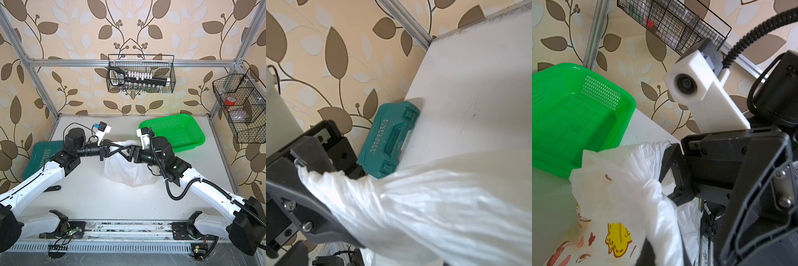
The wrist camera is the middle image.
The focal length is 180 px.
- side shift to align with the bag located at <333, 184>: 0.7 inches to the left.
